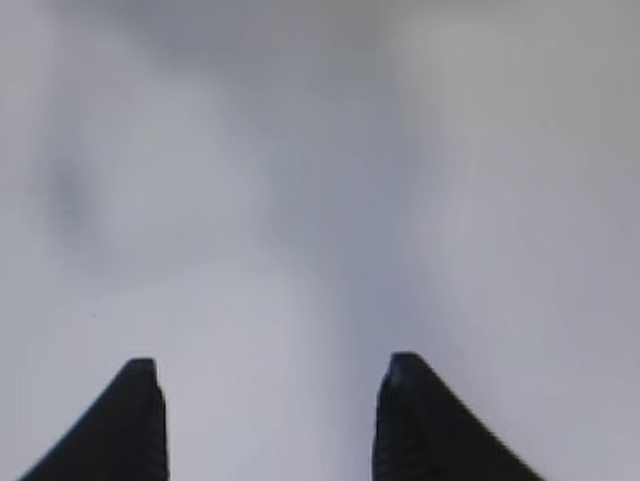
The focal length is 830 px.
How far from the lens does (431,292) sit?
13.61 inches

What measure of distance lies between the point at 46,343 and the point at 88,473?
26.1 cm

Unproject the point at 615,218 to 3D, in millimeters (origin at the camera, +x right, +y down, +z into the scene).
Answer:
(122, -9, 351)

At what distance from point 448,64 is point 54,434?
0.219 meters

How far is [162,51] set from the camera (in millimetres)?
324

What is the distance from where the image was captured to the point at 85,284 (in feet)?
1.083

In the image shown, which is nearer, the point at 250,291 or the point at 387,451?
the point at 387,451

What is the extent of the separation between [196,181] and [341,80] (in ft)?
0.235

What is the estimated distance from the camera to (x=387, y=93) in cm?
33.6

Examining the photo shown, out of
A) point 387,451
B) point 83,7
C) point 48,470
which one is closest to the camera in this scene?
point 48,470

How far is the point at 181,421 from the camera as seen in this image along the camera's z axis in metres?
0.340

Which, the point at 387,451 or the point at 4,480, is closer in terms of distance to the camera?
the point at 387,451

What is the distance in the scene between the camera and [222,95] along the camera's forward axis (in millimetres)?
328

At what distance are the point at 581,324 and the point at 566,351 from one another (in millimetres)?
13

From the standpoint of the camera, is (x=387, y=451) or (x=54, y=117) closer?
(x=387, y=451)

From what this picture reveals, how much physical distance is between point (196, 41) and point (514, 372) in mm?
188

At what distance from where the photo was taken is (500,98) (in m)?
0.341

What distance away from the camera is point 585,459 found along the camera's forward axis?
0.360 metres

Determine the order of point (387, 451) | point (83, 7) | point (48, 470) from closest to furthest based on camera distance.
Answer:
1. point (48, 470)
2. point (387, 451)
3. point (83, 7)

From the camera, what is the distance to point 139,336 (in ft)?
1.098

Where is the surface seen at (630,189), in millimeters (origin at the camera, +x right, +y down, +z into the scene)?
(128, -21, 351)

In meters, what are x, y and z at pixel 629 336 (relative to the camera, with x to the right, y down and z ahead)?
(0.128, 0.040, 0.357)

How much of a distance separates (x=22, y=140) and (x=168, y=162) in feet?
0.189
